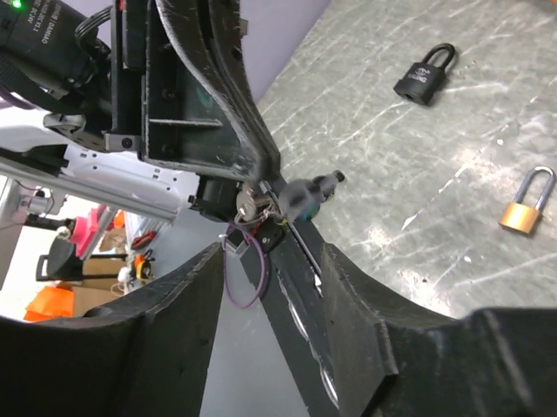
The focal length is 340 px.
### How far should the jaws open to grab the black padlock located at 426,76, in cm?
That'd be about 5.1 centimeters.

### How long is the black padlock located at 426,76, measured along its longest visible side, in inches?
I'd guess 3.7 inches.

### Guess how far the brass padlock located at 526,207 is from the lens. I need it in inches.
It's about 13.6 inches away.

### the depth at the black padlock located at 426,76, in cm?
It's 46.7 centimeters away.

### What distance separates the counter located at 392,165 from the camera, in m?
Estimated at 0.493 meters.

